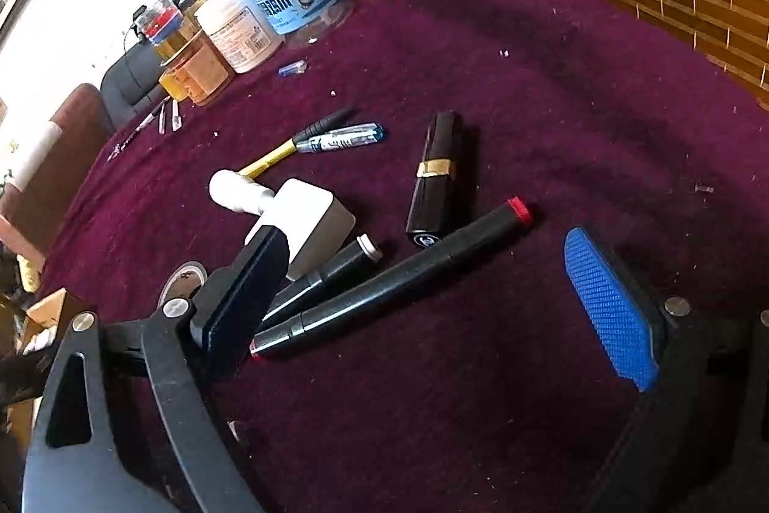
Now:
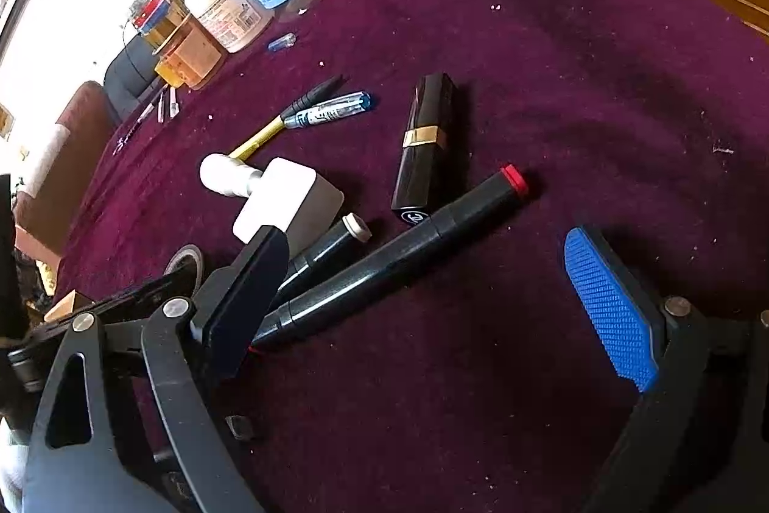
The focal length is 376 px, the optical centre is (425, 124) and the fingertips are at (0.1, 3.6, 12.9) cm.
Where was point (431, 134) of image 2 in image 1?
[444, 166]
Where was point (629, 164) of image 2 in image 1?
[621, 200]
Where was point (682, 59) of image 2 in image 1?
[673, 110]
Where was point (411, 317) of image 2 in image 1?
[419, 330]
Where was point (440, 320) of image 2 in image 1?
[446, 333]
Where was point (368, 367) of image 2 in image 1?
[375, 376]
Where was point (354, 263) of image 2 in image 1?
[367, 280]
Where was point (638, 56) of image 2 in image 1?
[633, 106]
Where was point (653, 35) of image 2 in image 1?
[648, 86]
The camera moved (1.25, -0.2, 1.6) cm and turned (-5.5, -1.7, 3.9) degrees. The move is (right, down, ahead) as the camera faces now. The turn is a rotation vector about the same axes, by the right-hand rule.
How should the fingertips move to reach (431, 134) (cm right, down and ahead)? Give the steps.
In image 1: (444, 166)
Lens distortion: small
With the camera's turn undone = (444, 166) rotated by (5.5, 1.7, -3.9) degrees = (457, 128)
Parallax in x = 457 - 431 = 26 px
Pixels from centre = 457 - 425 = 32 px
Depth = (focal length · move right - pixels from centre · move ahead) / parallax = (376 · 1.25 - 32 · 1.6) / 26 = (470 - 51.2) / 26 = 418.8 / 26 = 16.1 cm
Right of the camera = (x - centre x) · depth / focal length = (431 - 425) · 16.1 / 376 = 0.3 cm
Down from the camera = (y - centre y) · depth / focal length = (134 - 124) · 16.1 / 376 = 0.4 cm
Offset = (right, down, depth) - fingertips = (0.3, 0.4, 16.1) - (0.1, 3.6, 12.9) = (0.2, -3.2, 3.2) cm
Between the fingers? no
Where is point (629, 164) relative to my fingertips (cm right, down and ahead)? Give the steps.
In image 1: (621, 200)
Lens distortion: too large to triangulate
Depth by eye ≈ 12.4 cm
Right of the camera ≈ 7.6 cm
Down from the camera ≈ 1.5 cm
Offset = (right, down, depth) - fingertips = (7.6, 1.5, 12.4) - (0.1, 3.6, 12.9) = (7.5, -2.1, -0.5) cm
Between the fingers? no
